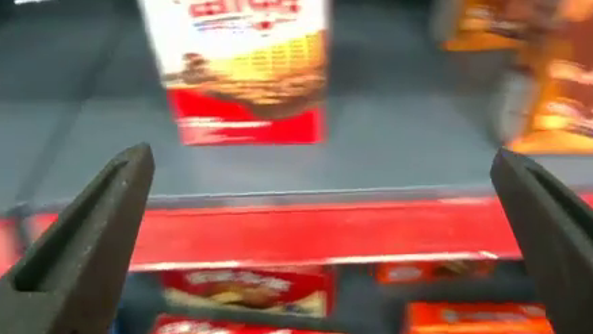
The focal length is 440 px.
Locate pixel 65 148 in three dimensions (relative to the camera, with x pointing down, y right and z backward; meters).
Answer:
(-0.015, -0.180, -0.343)

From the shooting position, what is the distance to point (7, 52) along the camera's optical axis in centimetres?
45.0

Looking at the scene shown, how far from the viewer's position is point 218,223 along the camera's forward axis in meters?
0.308

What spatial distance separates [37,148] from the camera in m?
0.344

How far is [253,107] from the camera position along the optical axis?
326 millimetres

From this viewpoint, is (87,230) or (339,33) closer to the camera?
(87,230)

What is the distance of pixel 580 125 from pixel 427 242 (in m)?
0.131

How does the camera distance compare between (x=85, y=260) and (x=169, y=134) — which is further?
(x=169, y=134)

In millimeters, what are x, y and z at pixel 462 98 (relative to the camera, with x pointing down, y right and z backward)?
(-60, 143, -382)

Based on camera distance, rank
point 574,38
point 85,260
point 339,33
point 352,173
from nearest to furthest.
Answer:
point 85,260 → point 574,38 → point 352,173 → point 339,33

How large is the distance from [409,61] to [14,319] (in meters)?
0.407

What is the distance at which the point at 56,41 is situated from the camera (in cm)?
46.7

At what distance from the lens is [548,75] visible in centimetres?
27.7

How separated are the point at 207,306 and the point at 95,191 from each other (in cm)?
64.9

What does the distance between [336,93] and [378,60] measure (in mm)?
69

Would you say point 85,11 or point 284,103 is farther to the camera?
point 85,11

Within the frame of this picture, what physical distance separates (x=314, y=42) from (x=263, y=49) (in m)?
0.035

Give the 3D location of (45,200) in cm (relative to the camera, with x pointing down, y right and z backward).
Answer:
(2.3, -17.3, -30.3)

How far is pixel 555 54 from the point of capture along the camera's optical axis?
268 millimetres

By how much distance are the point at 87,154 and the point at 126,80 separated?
0.102 metres

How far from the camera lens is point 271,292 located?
2.163ft

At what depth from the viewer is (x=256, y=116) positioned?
13.03 inches

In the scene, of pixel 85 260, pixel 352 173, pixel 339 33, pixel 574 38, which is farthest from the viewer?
pixel 339 33
